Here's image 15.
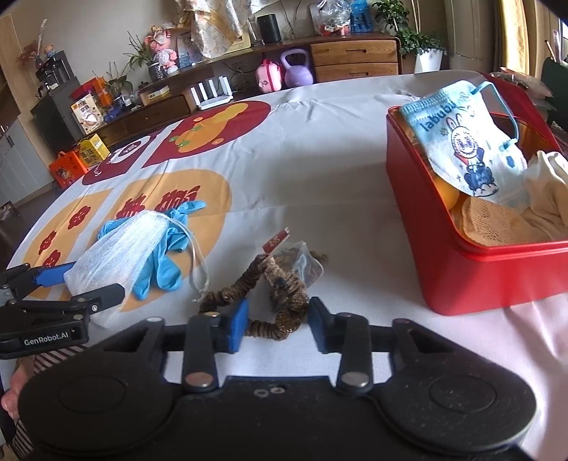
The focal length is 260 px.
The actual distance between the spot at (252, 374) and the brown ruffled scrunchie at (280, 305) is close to 5.1 centimetres.
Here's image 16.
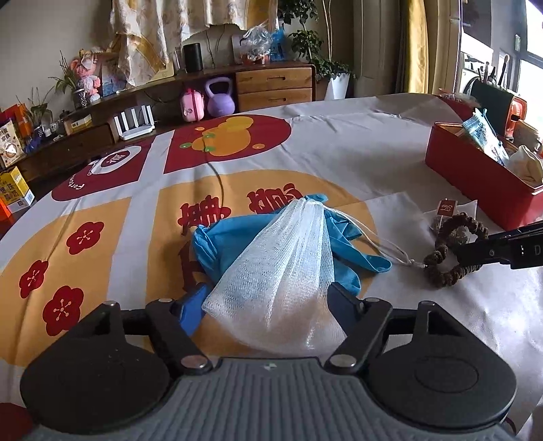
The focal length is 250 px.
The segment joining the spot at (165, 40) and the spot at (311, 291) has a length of 176.7 centimetres.
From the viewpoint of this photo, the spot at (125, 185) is 31.2 centimetres away.
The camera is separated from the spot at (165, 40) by 121.1 centimetres.
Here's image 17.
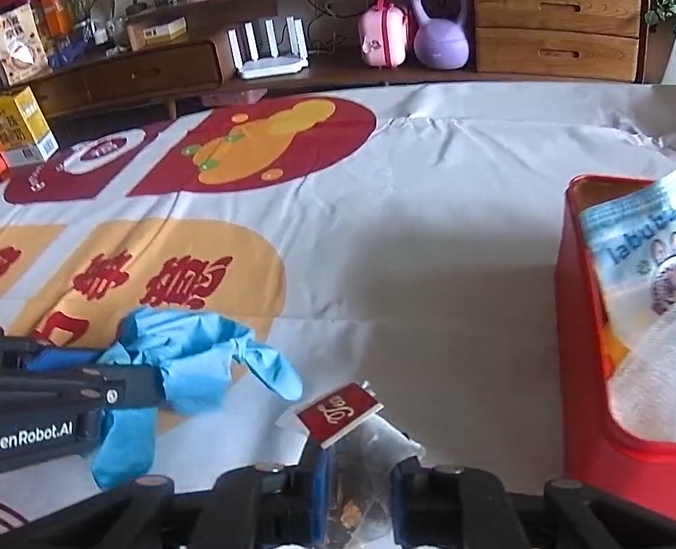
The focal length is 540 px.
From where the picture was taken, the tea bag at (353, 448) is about 12.4 centimetres away.
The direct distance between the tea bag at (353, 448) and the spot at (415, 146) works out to 37.7 centimetres.
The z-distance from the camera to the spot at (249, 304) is 32.6 centimetres.
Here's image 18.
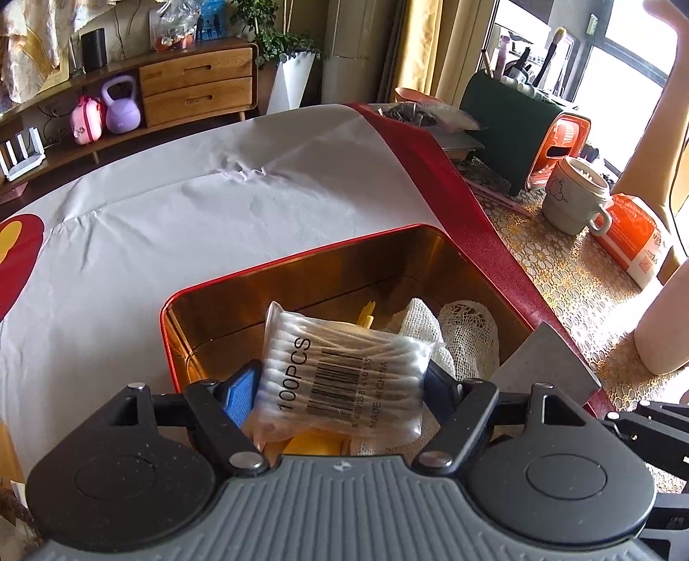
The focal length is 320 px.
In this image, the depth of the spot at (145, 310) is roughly 20.9 centimetres.
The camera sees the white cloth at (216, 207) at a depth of 28.8 centimetres.
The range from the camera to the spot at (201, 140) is 37.2 centimetres.
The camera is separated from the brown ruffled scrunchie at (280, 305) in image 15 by 13.7 centimetres.
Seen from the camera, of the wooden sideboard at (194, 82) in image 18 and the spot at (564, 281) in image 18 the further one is the wooden sideboard at (194, 82) in image 18.
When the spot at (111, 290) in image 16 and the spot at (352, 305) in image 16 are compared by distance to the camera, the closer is the spot at (352, 305) in image 16.
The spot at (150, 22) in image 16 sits 109.0 centimetres from the camera.
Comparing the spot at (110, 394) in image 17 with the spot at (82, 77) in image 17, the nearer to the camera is the spot at (110, 394) in image 17.
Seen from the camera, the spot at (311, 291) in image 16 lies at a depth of 13.8 centimetres.
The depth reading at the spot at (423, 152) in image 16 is 34.6 centimetres.
